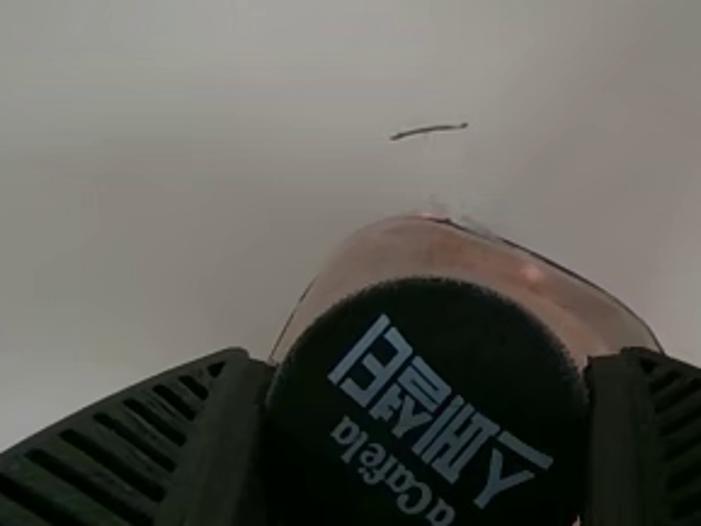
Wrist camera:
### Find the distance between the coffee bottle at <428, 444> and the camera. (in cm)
11.3

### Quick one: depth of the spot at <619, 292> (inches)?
10.4

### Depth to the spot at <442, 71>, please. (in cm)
28.3

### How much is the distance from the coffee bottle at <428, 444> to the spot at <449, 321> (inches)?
0.6

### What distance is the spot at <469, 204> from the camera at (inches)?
10.9

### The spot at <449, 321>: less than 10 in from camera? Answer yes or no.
yes

